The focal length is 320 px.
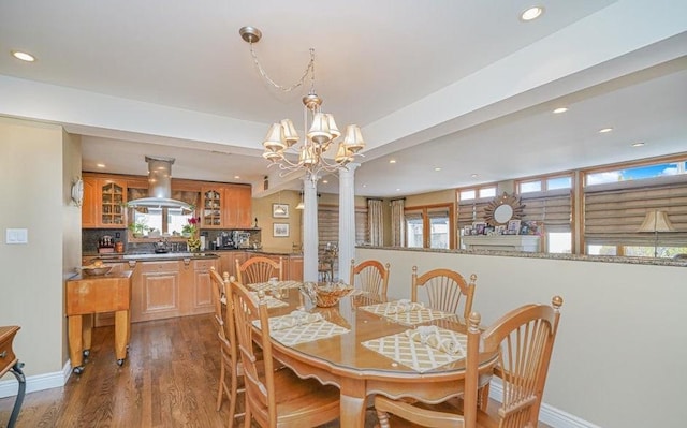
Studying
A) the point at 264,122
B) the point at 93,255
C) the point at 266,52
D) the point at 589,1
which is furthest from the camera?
the point at 93,255

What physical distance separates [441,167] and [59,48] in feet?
16.8

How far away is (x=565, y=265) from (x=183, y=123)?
3363 mm

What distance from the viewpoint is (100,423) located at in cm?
212

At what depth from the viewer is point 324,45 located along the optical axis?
6.51 feet

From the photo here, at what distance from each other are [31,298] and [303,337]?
255 centimetres

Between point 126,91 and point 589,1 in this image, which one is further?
point 126,91

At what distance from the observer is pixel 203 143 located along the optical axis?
3.15m

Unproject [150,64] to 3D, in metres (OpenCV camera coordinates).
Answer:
(-1.34, -1.04, 2.21)

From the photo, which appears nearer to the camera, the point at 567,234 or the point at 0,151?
the point at 0,151

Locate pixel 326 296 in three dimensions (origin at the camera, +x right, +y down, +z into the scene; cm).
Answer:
(-11, 55, 212)

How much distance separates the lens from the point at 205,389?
258 cm

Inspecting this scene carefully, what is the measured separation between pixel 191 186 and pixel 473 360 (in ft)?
21.5

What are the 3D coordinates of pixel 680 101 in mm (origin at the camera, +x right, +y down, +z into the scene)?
(2987, -1000, 2812)

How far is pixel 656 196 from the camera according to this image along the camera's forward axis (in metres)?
5.03

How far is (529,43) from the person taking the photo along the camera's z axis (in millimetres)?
1960

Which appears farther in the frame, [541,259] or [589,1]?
[541,259]

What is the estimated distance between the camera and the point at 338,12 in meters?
1.69

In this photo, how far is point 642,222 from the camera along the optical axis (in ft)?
16.9

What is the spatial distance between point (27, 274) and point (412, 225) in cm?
853

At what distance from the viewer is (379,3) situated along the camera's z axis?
162 centimetres

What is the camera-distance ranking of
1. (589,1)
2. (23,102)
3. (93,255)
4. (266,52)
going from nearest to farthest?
(589,1) < (266,52) < (23,102) < (93,255)

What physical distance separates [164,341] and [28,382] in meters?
1.28
